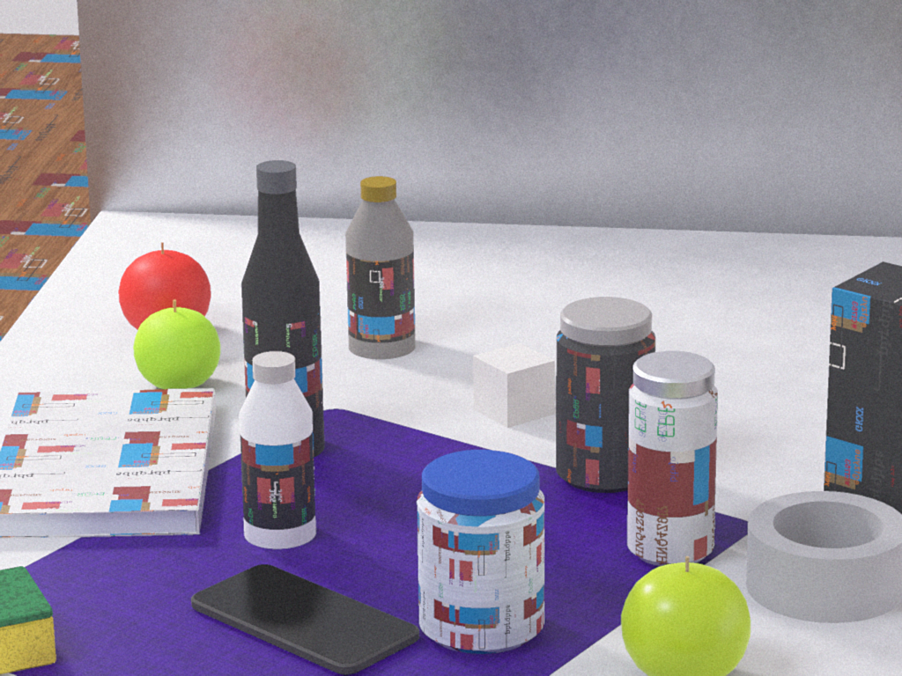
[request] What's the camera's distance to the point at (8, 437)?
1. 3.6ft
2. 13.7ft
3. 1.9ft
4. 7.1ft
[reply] 4.
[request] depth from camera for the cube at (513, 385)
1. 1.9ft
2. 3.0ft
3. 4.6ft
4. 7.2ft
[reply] 4.
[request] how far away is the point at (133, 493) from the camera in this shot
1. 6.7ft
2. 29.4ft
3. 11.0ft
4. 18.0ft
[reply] 1.
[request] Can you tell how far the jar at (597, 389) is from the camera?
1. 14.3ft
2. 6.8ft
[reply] 2.
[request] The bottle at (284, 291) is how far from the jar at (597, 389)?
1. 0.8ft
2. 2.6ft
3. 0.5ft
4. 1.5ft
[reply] 1.
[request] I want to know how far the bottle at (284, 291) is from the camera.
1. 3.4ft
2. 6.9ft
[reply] 2.
